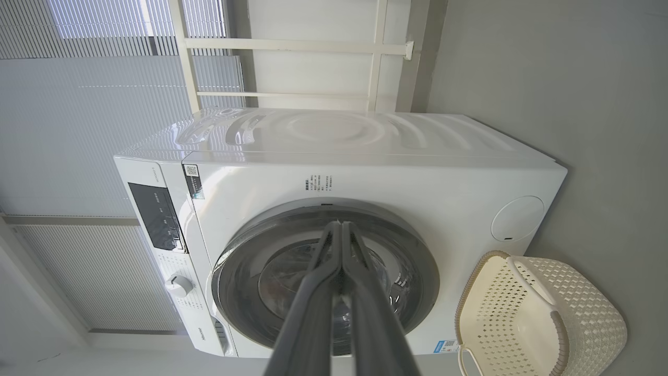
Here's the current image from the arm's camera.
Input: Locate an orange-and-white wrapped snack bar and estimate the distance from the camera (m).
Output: no orange-and-white wrapped snack bar in this image
Input: How far does the camera sit from the pale wall panel near <307, 71>?
Output: about 1.111 m
Input: I'm wondering how far point <238, 77> is from point <206, 328>.
Output: about 0.982 m
